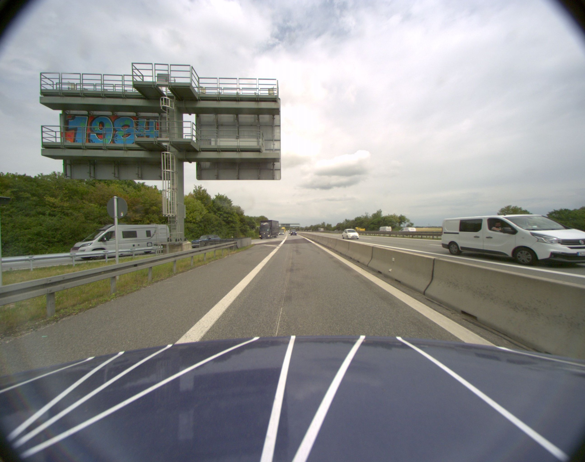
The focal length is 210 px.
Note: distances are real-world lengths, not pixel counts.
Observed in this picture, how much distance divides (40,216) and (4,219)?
10.6 feet

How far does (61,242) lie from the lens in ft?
61.7

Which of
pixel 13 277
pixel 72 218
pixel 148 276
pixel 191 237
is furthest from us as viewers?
pixel 191 237

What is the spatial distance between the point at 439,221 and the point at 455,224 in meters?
1.56

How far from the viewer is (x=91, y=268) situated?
10625mm

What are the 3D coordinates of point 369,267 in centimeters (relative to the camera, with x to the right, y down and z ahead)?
(289, 130, 784)

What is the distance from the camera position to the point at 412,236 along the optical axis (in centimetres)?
3039

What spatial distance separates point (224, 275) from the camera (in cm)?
791

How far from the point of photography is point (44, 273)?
31.6 ft

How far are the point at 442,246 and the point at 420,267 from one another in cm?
832

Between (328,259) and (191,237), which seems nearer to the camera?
(328,259)

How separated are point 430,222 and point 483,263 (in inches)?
159

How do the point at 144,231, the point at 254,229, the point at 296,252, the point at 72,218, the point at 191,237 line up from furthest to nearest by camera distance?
1. the point at 254,229
2. the point at 191,237
3. the point at 72,218
4. the point at 144,231
5. the point at 296,252

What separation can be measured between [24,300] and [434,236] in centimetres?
1530

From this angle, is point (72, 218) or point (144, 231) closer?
point (144, 231)

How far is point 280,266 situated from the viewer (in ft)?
30.9

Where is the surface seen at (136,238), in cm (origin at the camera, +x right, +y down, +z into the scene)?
(-1225, 39, 1598)

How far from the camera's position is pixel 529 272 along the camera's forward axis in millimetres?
6909

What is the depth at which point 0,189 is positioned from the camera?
1631cm

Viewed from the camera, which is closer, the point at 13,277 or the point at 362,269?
the point at 362,269

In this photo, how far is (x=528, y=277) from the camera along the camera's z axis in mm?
6348

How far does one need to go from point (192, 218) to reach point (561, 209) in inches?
4205

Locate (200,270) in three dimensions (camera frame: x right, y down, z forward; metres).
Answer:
(-4.04, 1.62, 8.92)
